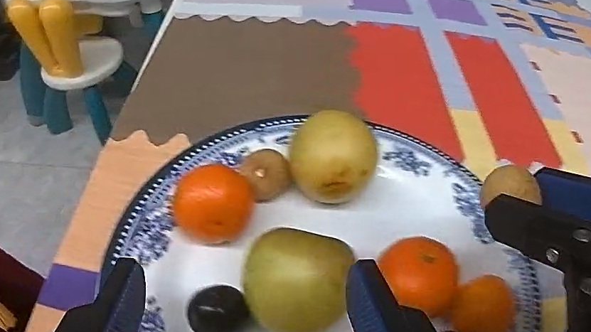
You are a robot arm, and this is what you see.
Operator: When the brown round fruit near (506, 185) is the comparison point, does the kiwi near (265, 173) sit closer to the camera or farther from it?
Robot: Farther.
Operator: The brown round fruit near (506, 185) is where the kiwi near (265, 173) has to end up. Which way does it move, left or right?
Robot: Right.
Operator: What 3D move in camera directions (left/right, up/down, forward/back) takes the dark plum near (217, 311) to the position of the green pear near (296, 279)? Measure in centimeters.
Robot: Right by 3.1 centimetres, up by 1.7 centimetres and back by 1.2 centimetres.
